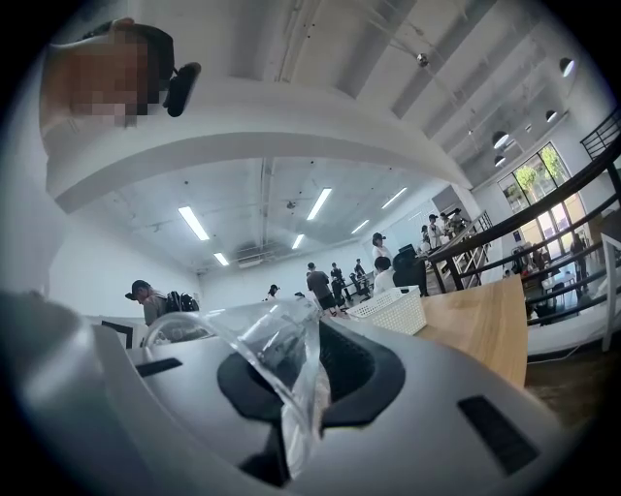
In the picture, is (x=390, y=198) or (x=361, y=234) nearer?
(x=390, y=198)

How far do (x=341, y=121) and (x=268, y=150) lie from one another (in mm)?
881

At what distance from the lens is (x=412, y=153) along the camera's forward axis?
1.623m

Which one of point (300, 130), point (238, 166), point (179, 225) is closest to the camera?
point (300, 130)

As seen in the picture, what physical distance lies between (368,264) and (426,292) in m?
4.481

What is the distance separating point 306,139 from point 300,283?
15.576ft

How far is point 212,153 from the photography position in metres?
0.751

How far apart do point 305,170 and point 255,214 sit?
169.2 cm

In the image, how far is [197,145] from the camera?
25.83 inches

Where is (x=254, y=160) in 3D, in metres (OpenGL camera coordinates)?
(-1.041, 1.477, -2.213)

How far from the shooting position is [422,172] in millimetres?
1957

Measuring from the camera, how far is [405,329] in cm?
54.4

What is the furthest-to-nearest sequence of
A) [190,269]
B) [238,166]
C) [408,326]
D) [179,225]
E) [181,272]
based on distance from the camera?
[190,269]
[181,272]
[179,225]
[238,166]
[408,326]

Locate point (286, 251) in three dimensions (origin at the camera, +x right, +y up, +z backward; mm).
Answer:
(-1047, -214, -5348)

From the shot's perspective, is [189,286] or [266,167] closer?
[266,167]

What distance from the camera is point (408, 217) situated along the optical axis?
4.605 meters

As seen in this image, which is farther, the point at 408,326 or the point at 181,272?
the point at 181,272

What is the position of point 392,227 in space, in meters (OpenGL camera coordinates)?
(2.905, 0.695, -5.095)

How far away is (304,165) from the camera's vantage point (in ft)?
9.479

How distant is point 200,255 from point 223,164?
11.682 ft

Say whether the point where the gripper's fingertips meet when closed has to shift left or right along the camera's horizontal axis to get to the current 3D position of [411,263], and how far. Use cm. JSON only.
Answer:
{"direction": "right", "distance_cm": 96.3}

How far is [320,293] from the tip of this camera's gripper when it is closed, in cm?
331.2

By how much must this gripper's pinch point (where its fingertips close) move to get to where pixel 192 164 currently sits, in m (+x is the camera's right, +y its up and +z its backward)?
(-0.823, 0.607, -0.637)

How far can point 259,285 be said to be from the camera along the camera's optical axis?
4.920m

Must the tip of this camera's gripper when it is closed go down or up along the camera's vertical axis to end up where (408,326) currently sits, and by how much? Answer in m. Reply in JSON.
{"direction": "down", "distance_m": 0.318}

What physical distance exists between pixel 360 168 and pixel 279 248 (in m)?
3.800

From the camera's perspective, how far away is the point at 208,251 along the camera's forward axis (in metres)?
4.148
